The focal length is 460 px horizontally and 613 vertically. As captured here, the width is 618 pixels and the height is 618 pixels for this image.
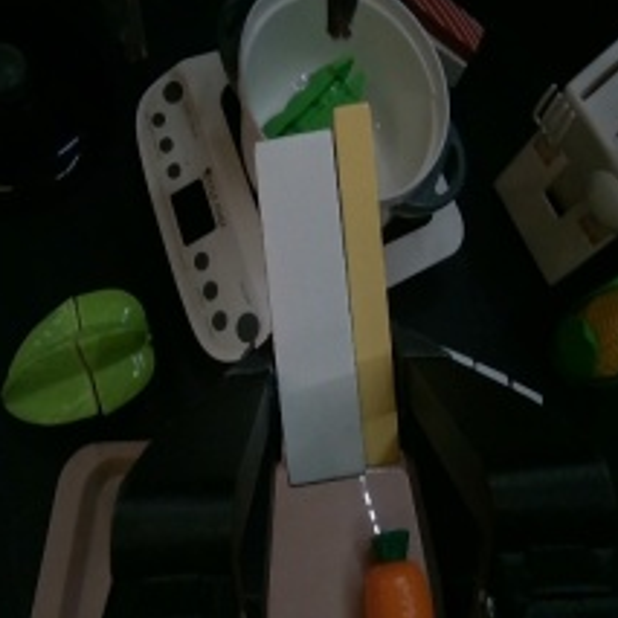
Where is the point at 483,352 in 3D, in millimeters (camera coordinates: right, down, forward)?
(117, 22, 305)

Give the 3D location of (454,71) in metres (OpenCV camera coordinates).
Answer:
(0.112, -0.138, 0.346)

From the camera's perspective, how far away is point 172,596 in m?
0.07

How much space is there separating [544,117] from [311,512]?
0.716 ft

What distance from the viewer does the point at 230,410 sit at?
9.6cm

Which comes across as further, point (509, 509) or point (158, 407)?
point (158, 407)

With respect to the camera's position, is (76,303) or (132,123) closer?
(76,303)

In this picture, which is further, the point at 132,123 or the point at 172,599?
the point at 132,123

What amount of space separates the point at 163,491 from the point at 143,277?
0.708ft

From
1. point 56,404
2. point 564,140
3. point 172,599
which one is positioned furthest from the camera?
point 564,140

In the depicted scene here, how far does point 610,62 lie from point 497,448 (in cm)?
23.7

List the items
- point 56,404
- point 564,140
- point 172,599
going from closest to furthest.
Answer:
point 172,599 < point 56,404 < point 564,140

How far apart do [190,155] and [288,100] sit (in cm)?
6.4

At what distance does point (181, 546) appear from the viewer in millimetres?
71

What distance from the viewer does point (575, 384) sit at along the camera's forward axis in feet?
0.97

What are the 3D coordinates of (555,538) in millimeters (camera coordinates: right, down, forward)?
(39, 27, 72)

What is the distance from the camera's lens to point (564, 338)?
0.950 ft

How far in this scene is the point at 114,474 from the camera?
23.9cm

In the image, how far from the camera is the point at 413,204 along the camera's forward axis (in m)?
0.23

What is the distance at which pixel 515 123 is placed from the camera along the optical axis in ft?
1.23

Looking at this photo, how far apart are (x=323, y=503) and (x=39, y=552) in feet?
0.47

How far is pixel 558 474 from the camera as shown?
0.242ft

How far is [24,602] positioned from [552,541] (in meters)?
0.24
